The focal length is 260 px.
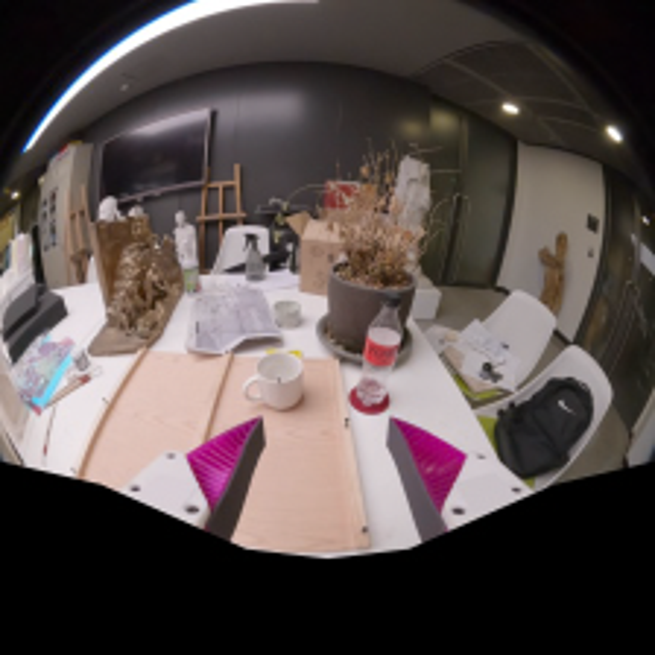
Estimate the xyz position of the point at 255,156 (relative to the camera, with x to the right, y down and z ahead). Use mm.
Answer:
(-710, -1643, 1997)

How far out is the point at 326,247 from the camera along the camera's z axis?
0.862 meters

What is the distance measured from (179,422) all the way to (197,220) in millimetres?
2425

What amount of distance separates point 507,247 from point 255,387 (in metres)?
4.196

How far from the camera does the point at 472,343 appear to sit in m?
1.222

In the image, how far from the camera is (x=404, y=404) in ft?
1.721

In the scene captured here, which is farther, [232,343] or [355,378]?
[232,343]

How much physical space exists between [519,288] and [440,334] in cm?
298.2

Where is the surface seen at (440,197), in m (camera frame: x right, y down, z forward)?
(1.395, -1.619, 2.698)

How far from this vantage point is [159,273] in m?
0.702

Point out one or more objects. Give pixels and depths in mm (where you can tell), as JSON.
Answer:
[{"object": "white cup", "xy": [276, 378]}, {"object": "white table", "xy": [434, 402], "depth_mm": 534}, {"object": "brown bag", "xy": [138, 288], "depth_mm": 639}, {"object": "dark bag", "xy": [542, 428]}, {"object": "blue pack", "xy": [51, 375]}, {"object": "long wooden board", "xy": [293, 440], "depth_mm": 430}]

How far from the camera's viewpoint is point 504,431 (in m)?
0.704

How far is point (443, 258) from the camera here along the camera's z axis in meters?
3.158

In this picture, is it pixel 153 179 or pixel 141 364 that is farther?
pixel 153 179

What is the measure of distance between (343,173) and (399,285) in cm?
228.9

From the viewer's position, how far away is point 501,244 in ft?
10.259

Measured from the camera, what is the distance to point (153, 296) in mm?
724

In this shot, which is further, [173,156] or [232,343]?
[173,156]
